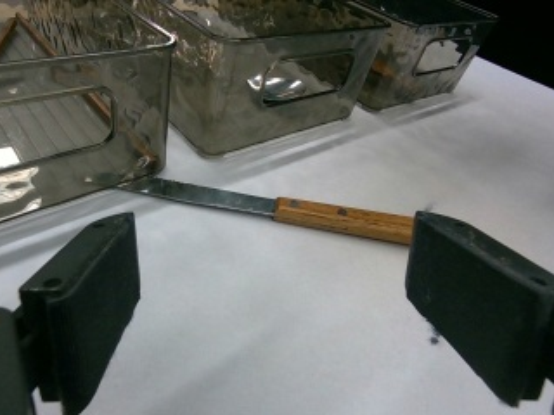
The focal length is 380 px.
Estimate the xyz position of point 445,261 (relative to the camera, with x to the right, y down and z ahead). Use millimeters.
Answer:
(37, 12, 87)

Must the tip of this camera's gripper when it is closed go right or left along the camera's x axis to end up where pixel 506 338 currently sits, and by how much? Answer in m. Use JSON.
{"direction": "right", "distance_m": 0.043}

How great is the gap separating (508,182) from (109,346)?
1.040ft

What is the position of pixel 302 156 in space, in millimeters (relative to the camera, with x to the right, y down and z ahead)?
(17, -36, 268)

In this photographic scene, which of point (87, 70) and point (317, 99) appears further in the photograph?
point (317, 99)

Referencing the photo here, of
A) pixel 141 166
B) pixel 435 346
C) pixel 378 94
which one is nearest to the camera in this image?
pixel 435 346

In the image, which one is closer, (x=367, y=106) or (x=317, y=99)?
(x=317, y=99)

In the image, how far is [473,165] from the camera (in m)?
0.314

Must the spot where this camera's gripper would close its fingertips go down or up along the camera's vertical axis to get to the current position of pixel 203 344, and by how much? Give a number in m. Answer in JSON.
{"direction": "down", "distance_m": 0.048}

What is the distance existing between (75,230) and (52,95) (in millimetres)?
65

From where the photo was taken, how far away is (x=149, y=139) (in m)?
0.196

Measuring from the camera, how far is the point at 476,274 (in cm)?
7.9

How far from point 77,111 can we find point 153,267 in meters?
0.141

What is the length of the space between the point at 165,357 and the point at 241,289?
0.046 metres

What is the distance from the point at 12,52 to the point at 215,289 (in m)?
0.269

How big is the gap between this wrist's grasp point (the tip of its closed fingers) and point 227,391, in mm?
68

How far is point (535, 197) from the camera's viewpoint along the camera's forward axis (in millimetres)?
297

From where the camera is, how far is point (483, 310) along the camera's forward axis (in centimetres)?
7.8

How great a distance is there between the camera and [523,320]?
0.229ft

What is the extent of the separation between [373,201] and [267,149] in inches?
3.10

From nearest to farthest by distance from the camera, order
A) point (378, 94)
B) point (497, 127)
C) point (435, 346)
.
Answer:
point (435, 346) → point (378, 94) → point (497, 127)

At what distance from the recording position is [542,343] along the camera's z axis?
0.069 meters

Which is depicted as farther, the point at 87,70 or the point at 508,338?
the point at 87,70

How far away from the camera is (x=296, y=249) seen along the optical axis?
20.0cm

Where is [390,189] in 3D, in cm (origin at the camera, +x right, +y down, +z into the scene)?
(7.6, -1.2, 26.2)

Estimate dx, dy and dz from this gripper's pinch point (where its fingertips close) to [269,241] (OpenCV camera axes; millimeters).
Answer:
(-4, 10, 86)

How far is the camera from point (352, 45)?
0.844ft
